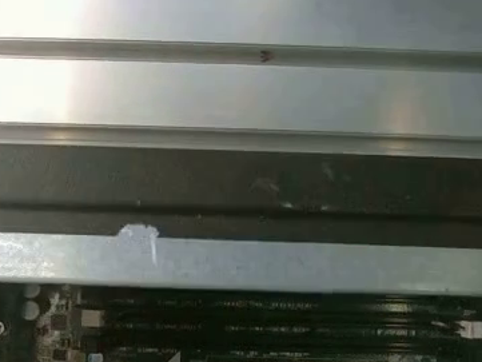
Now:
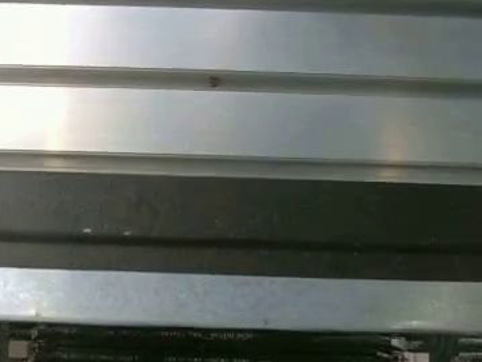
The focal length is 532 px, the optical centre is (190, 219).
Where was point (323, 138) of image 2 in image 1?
[376, 112]
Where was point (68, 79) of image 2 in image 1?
[123, 53]
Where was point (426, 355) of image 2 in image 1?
out of view
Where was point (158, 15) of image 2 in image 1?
out of view
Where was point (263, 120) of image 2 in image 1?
[317, 95]
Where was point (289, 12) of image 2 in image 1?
out of view
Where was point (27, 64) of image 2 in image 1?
[82, 38]
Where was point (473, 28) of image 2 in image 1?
out of view
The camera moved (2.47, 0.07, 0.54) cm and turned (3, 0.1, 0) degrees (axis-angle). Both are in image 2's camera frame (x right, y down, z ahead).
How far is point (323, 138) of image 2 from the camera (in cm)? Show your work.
Match in image 1: (376, 112)
Lens distortion: small
Without the rotation = (376, 112) rotated by (-3, -0.1, 0) degrees = (373, 141)
Parallax in x = 373 - 323 = 50 px
Pixels from centre = 373 - 190 = 183 px
Depth = (focal length × move right - pixels from centre × move ahead) / parallax = (532 × 2.47 - 183 × 0.54) / 50 = (1314.04 - 98.82) / 50 = 1215.22 / 50 = 24.3 cm
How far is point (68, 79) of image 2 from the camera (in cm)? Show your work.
Match in image 1: (123, 53)
Lens distortion: small
Without the rotation = (123, 53) rotated by (-3, -0.1, 0) degrees = (123, 83)
Parallax in x = 123 - 68 = 55 px
Pixels from centre = 123 - 190 = -67 px
Depth = (focal length × move right - pixels from centre × move ahead) / parallax = (532 × 2.47 - (-67) × 0.54) / 55 = (1314.04 - (-36.18)) / 55 = 1350.22 / 55 = 24.5 cm
